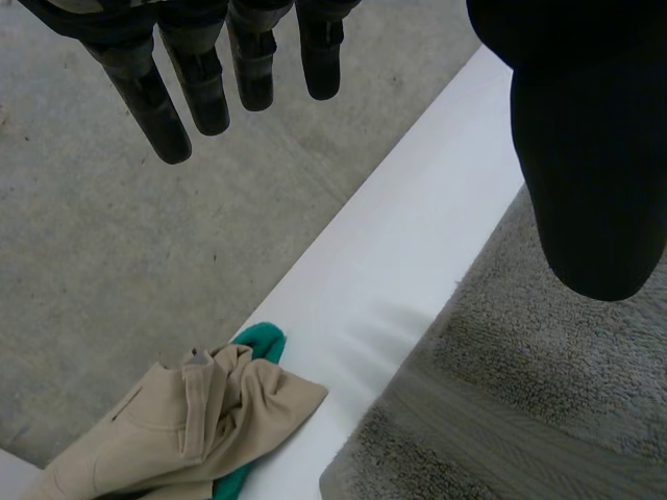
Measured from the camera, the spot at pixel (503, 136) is 0.415 metres away.
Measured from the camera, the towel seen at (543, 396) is 0.208 metres away.
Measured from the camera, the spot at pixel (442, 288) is 0.318 metres away.
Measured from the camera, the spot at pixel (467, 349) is 0.261 metres away.
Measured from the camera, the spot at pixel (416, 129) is 0.678 metres away.
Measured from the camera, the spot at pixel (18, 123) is 0.506 metres away.
